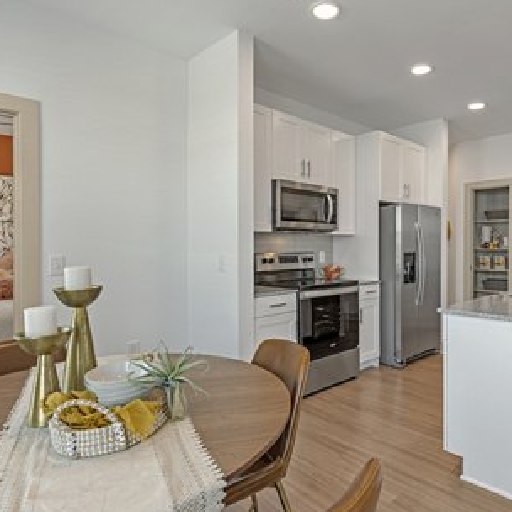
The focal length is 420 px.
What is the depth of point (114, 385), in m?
1.11
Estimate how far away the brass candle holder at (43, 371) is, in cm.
107.3
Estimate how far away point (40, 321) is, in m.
1.04
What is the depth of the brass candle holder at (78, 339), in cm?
120.8
